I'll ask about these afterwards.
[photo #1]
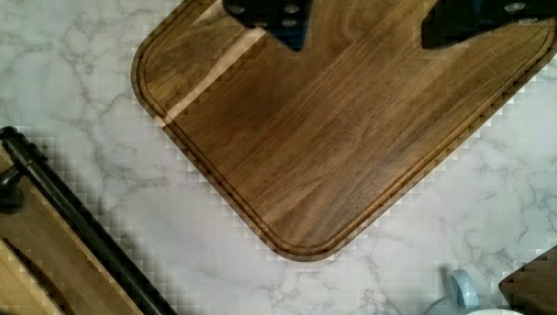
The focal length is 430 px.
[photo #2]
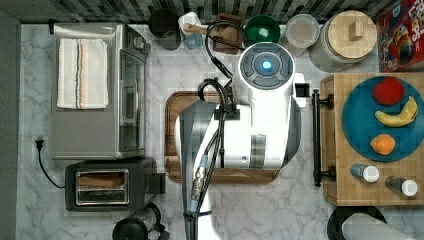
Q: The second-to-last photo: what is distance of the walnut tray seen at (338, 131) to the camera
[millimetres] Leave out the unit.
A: 449
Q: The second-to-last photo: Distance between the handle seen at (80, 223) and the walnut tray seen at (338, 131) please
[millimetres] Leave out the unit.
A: 262
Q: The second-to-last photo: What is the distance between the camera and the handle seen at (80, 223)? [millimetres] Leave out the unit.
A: 391
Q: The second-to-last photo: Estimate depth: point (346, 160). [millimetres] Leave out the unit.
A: 446
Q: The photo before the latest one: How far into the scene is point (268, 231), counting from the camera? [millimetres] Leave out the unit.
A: 450
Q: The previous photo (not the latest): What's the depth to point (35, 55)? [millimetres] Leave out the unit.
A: 510
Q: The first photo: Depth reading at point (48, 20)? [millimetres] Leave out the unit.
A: 512
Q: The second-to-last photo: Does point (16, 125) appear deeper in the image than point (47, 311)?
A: Yes.
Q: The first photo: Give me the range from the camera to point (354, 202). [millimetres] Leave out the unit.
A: 442
